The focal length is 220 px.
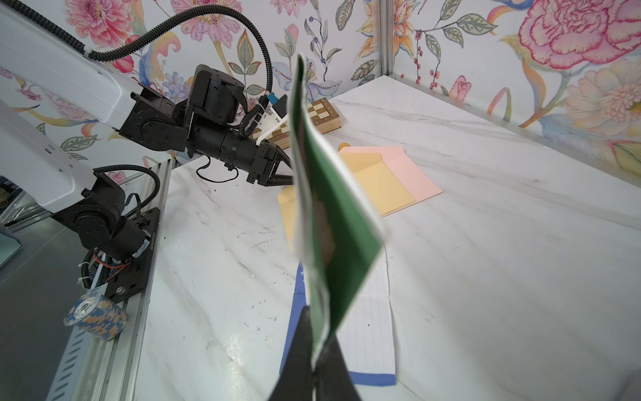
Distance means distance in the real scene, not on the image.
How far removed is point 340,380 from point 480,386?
0.251 metres

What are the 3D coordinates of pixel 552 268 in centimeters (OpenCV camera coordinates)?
(28.2, 8.3, 26.2)

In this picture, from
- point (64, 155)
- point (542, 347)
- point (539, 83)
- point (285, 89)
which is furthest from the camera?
point (285, 89)

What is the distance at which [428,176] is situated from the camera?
0.397m

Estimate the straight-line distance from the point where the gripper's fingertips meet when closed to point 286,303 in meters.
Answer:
0.237

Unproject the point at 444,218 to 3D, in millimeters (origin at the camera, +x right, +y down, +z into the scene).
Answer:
(199, 36, 338)

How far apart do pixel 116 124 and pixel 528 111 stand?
0.674m

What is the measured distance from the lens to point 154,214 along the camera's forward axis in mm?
501

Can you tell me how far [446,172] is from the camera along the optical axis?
0.393 metres

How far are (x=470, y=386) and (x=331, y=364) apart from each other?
24.5cm

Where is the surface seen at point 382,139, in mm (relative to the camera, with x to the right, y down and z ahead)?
(155, -109, 497)

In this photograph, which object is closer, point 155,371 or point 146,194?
point 155,371

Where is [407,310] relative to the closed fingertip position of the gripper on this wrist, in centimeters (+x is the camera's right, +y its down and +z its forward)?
(11.3, 8.1, 17.4)

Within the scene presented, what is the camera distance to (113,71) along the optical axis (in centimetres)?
27.4

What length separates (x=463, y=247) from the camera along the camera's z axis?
0.992 ft

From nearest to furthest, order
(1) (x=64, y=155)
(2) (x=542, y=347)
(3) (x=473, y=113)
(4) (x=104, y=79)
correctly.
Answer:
(2) (x=542, y=347) < (4) (x=104, y=79) < (1) (x=64, y=155) < (3) (x=473, y=113)

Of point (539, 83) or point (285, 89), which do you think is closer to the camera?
point (539, 83)

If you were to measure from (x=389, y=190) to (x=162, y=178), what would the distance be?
0.596 m

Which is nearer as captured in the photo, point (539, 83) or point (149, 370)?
point (149, 370)

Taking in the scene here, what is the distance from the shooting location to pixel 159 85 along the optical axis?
22.82 inches

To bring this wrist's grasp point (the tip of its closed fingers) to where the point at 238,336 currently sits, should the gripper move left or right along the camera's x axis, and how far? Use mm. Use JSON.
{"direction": "left", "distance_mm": 99}

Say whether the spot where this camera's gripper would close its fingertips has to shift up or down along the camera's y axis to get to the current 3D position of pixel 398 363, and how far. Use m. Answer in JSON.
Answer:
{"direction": "down", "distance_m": 0.120}

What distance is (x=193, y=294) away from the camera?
1.161 ft

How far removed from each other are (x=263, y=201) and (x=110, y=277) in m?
0.300

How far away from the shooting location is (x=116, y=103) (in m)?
0.272

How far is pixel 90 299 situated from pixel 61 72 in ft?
0.917

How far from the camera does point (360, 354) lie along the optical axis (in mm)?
251
